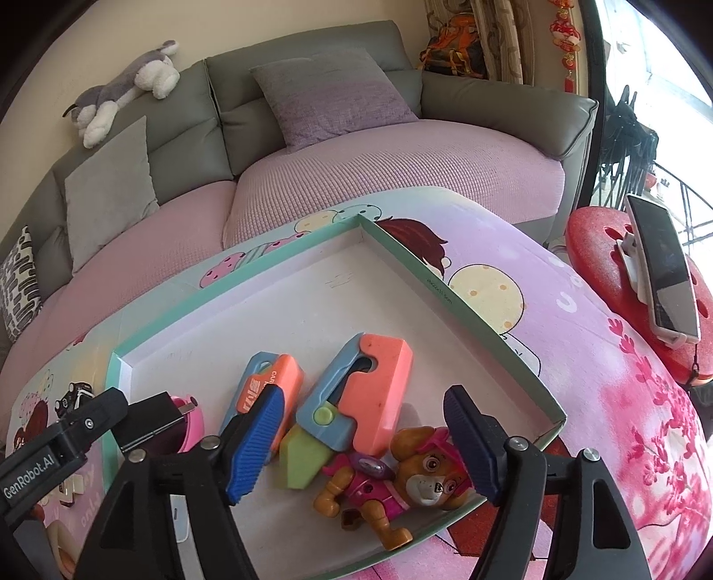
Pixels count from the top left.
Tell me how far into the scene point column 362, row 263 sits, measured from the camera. about 24.1 centimeters
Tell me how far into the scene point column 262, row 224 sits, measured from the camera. about 40.0 centimeters
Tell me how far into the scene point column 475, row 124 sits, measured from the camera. about 63.5 centimeters
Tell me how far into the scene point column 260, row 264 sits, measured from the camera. about 23.0 centimeters
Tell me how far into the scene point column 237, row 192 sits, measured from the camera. about 57.5 centimeters
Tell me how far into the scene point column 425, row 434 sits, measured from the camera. about 11.2 centimeters
